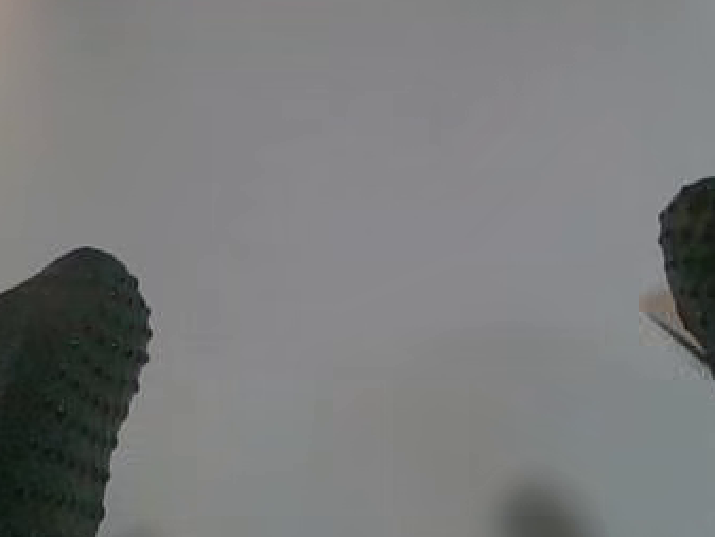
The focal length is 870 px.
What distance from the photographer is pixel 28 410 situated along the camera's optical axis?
70mm

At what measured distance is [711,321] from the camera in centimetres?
9.1

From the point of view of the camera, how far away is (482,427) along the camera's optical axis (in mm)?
177

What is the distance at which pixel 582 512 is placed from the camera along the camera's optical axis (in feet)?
0.52

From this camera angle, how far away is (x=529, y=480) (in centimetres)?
16.6

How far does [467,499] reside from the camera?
6.44 inches

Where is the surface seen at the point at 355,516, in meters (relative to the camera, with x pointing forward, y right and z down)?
(0.163, 0.000, 0.045)

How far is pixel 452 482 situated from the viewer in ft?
0.55

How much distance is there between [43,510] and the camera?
0.07 metres

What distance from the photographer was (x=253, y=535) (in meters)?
0.16
